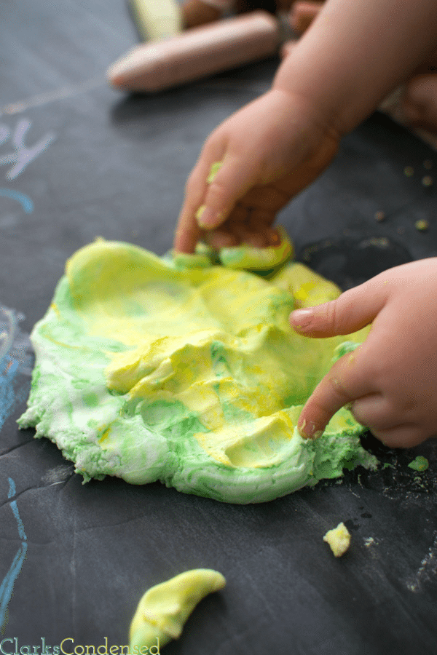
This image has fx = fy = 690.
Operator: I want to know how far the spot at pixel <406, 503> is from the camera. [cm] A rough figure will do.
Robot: 31
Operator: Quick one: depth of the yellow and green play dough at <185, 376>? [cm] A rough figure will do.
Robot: 32
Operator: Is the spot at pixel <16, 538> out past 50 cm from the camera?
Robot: no
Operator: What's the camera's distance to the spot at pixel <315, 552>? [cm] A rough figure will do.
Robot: 30
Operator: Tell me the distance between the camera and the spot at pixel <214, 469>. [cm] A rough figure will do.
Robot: 30
